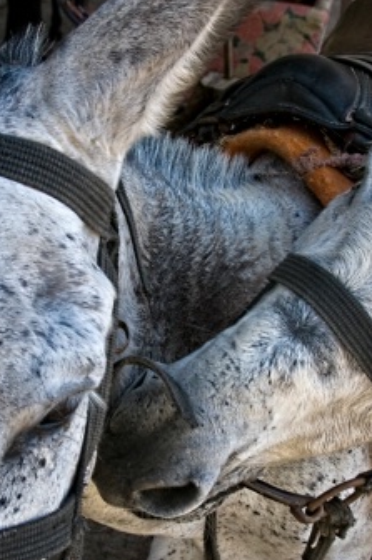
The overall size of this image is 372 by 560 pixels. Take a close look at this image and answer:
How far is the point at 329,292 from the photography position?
61.5 inches

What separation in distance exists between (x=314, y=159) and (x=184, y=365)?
69cm

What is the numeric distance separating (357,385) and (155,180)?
2.17ft

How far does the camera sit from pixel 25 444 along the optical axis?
1.29m

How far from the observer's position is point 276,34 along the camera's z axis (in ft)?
18.8

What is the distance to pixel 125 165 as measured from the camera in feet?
6.60

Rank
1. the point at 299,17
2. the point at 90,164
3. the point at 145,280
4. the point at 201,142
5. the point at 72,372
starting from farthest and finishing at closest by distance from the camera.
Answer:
the point at 299,17, the point at 201,142, the point at 145,280, the point at 90,164, the point at 72,372

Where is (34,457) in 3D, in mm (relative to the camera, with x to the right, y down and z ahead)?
(-198, 231, 1295)

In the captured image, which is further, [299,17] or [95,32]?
[299,17]

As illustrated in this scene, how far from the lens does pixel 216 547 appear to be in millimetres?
2060

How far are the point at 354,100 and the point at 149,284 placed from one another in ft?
2.18

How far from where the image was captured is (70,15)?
211 centimetres

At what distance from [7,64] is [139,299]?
1.71 feet

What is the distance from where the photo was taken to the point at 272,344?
1.55m

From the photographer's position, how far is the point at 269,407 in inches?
60.5

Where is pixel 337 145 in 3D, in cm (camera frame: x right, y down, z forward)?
(32, -28, 216)

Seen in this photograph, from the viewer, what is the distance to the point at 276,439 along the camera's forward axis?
1576mm

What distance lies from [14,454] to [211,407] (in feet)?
1.15

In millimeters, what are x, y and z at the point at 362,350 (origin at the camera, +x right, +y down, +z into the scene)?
(270, 109, 1540)

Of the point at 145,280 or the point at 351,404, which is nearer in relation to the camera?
the point at 351,404

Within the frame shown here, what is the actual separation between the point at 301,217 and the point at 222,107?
0.56 m

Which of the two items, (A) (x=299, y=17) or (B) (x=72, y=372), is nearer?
(B) (x=72, y=372)

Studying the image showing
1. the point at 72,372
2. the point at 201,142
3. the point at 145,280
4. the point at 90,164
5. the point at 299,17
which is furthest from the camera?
the point at 299,17
